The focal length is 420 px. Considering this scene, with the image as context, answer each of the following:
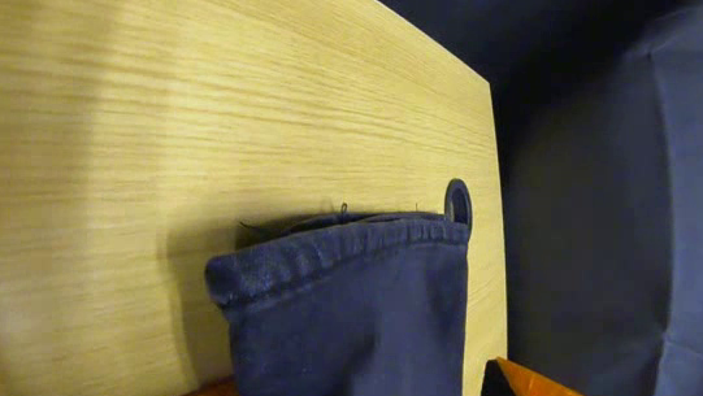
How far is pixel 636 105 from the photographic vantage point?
32.4 cm

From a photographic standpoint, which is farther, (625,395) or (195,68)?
(625,395)

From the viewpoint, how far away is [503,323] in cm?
38.8

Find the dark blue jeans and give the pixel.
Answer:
[354, 353]

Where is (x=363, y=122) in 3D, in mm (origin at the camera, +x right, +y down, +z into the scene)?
(6, -44, 211)

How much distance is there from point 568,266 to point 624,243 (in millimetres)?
63

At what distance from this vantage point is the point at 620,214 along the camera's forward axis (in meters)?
0.336

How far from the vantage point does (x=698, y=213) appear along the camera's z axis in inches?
11.41

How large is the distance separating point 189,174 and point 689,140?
0.407 m

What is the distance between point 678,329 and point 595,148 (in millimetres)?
227

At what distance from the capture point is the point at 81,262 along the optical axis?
9.8 centimetres

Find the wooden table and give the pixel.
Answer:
[68, 120]

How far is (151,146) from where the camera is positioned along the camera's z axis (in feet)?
0.393

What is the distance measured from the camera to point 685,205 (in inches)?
11.73

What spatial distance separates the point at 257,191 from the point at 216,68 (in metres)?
0.055

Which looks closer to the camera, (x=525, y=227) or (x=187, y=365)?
(x=187, y=365)

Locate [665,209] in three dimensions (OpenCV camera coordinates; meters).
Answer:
(0.294, 0.011, 0.310)

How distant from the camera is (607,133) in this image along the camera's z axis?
0.343m

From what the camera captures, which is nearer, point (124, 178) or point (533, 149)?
point (124, 178)
